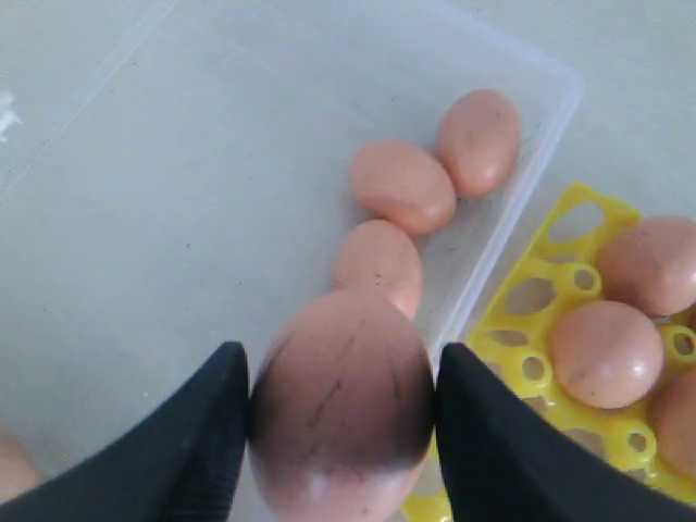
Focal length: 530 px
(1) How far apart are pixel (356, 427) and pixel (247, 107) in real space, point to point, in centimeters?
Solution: 23.8 cm
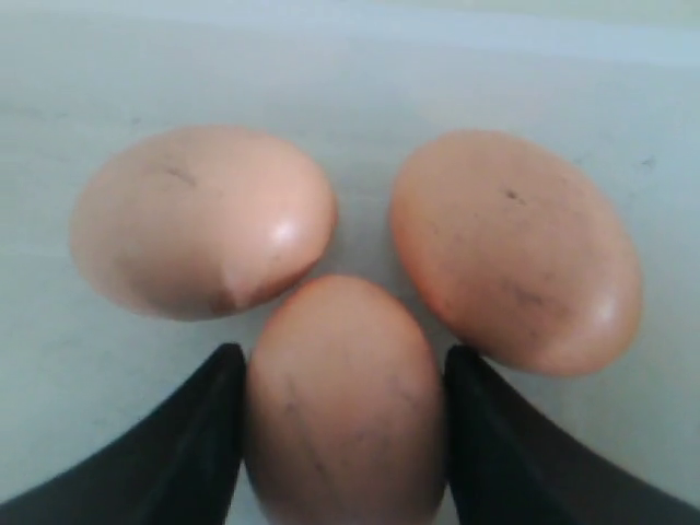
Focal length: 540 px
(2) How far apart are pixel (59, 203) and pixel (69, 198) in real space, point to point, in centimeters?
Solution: 0.3 cm
